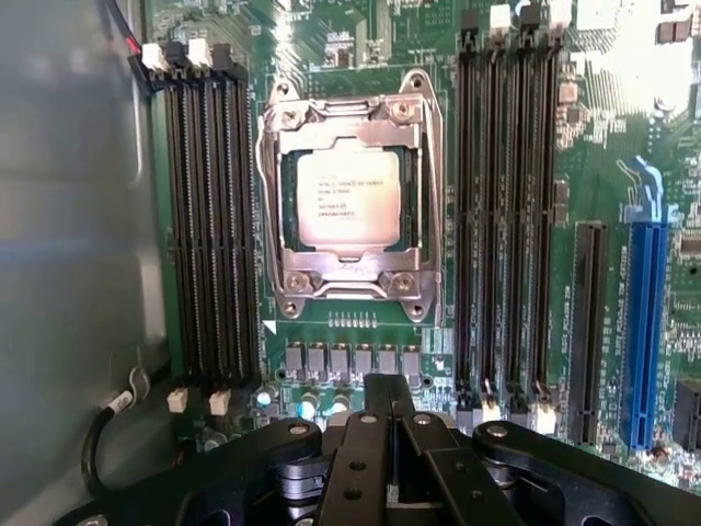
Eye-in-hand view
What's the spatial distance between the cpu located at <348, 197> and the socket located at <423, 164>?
0.033 m
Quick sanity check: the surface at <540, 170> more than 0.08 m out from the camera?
yes
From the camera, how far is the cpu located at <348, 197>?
0.176 m
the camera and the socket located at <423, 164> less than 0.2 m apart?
yes
